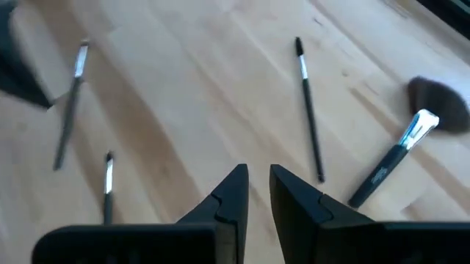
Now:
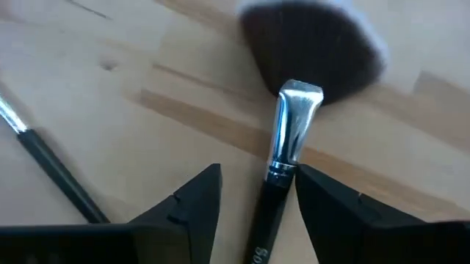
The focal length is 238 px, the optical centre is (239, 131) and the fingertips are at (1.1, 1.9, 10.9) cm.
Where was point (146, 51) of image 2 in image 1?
[362, 76]
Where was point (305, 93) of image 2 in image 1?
[429, 115]
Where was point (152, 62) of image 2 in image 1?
[362, 81]
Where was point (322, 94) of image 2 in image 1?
[438, 120]
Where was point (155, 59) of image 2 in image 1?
[364, 81]
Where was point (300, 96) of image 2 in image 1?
[427, 115]
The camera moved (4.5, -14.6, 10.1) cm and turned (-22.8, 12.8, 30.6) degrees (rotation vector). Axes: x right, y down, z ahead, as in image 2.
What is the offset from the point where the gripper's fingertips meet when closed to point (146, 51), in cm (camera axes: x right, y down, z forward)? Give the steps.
In image 1: (362, 76)
Lens distortion: small
Without the rotation = (362, 76) rotated by (22.8, -12.8, -30.6) degrees = (245, -82)
Disparity in y = -82 - 51 = -133 px
Pixels from centre = -82 - 131 = -213 px
Depth = (focal length * move down - pixels from centre * move ahead) / disparity = (238 * (-14.6) - (-213) * 10.1) / (-133) = (-3474.8 - (-2151.3)) / (-133) = -1323.5 / (-133) = 10.0 cm
Right of the camera = (x - centre x) * depth / focal length = (146 - 239) * 10.0 / 238 = -3.9 cm
Down from the camera = (y - centre y) * depth / focal length = (51 - 131) * 10.0 / 238 = -3.4 cm
From the fingertips = (right, down, depth) - fingertips = (-3.9, -3.4, 10.0) - (1.1, 1.9, 10.9) = (-5.0, -5.3, -0.9) cm
If I closed now, would that point be between the fingertips? no
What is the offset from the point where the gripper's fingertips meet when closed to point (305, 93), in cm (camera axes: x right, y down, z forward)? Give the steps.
In image 1: (429, 115)
Lens distortion: small
Without the rotation = (429, 115) rotated by (22.8, -12.8, -30.6) degrees = (322, -66)
Disparity in y = -66 - 93 = -159 px
Pixels from centre = -66 - 131 = -197 px
Depth = (focal length * move down - pixels from centre * move ahead) / disparity = (238 * (-14.6) - (-197) * 10.1) / (-159) = (-3474.8 - (-1989.7)) / (-159) = -1485.1 / (-159) = 9.3 cm
Right of the camera = (x - centre x) * depth / focal length = (305 - 239) * 9.3 / 238 = 2.6 cm
Down from the camera = (y - centre y) * depth / focal length = (93 - 131) * 9.3 / 238 = -1.5 cm
From the fingertips = (right, down, depth) - fingertips = (2.6, -1.5, 9.3) - (1.1, 1.9, 10.9) = (1.5, -3.4, -1.6) cm
If I closed now, would that point be between the fingertips? no
